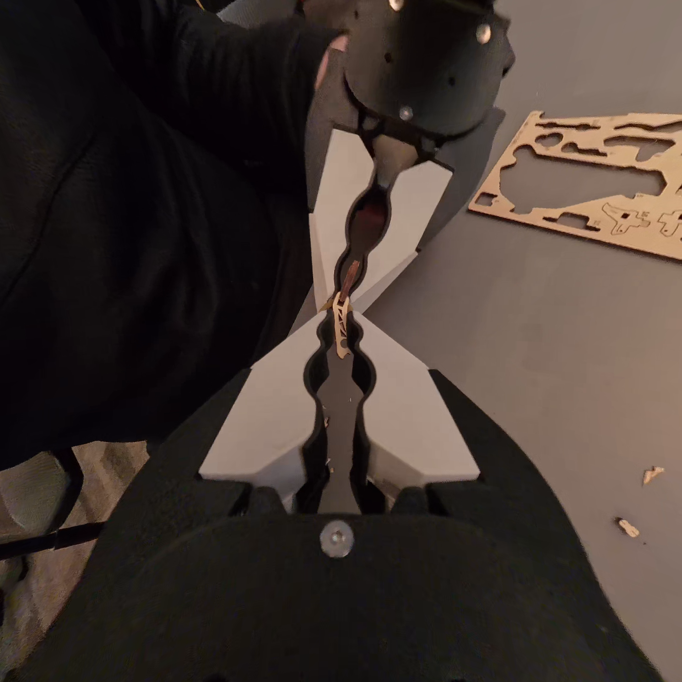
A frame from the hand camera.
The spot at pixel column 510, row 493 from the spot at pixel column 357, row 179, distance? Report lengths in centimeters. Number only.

14.5

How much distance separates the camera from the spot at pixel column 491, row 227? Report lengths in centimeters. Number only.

22.0

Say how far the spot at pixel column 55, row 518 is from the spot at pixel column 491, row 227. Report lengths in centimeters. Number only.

46.7

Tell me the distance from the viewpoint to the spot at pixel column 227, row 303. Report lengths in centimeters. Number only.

25.8

